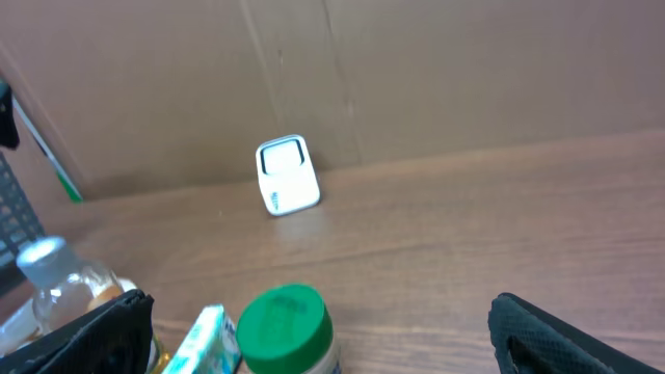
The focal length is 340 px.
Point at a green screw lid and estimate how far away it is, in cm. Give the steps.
Position in the image: (285, 323)
Endpoints: (240, 346), (328, 317)
Apparent span = √((328 − 240)² + (346 − 317)²) = 93 px
True span ≈ 6.1 cm
Distance from the camera = focal length × true span / apparent span = 340 × 6.1 / 93 = 22.3 cm
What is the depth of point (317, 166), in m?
0.69
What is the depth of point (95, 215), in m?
0.79
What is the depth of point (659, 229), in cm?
33.0
